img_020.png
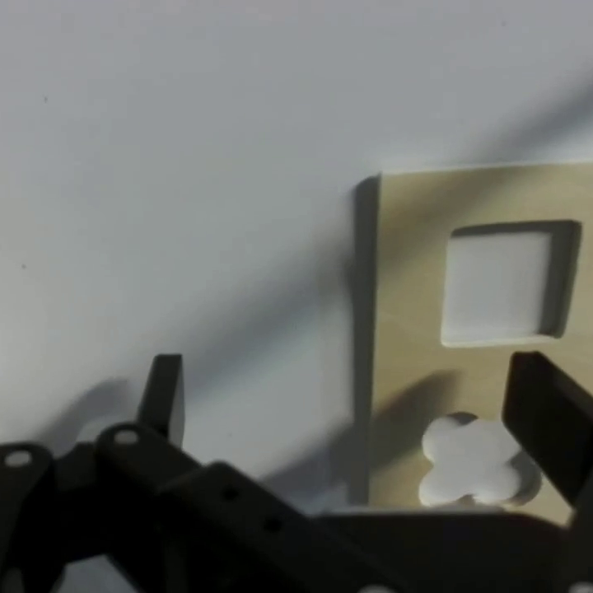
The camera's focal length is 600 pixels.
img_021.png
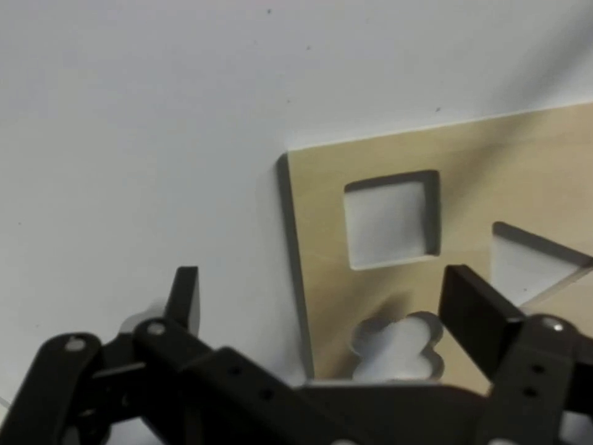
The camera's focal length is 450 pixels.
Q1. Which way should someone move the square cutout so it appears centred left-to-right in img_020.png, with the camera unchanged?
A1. left

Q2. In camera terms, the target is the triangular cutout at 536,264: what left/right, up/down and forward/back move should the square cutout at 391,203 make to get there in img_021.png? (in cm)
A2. right: 5.9 cm / down: 2.4 cm / forward: 0.8 cm

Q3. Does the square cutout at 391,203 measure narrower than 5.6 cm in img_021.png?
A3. yep

